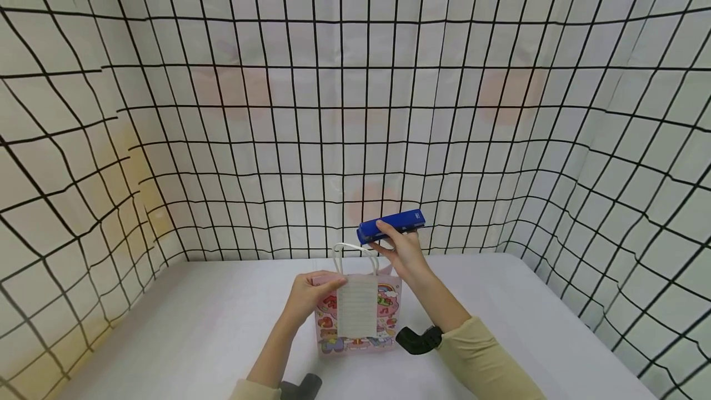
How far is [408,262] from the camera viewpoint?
0.401m

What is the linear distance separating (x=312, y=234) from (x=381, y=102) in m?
0.413

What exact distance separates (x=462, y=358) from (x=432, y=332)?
0.049 metres

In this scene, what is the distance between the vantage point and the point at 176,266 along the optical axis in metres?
0.728

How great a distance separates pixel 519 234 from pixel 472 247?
14.6 centimetres

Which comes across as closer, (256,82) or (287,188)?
(256,82)

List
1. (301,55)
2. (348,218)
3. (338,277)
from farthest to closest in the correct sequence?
(348,218), (301,55), (338,277)

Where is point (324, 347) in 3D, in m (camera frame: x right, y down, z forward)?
(-0.047, 0.301, 0.497)

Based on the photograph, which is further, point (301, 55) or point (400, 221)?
point (301, 55)

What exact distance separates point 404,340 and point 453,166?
0.456 metres

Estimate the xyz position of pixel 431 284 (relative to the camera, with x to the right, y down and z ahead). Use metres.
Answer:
(0.117, 0.132, 0.381)

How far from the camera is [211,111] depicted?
0.579m

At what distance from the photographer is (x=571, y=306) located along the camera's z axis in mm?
657

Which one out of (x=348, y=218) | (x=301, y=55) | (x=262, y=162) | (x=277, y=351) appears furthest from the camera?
(x=348, y=218)

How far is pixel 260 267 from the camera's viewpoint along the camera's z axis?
72.2 cm

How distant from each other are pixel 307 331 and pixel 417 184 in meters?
0.441

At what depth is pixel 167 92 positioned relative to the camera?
562 mm

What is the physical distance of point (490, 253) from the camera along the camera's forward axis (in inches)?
31.49

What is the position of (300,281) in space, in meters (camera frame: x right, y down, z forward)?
(-0.077, 0.142, 0.426)

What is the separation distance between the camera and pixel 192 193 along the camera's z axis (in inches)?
26.98

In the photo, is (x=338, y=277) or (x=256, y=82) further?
(x=256, y=82)

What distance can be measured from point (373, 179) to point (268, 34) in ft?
1.316

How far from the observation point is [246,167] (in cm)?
64.5
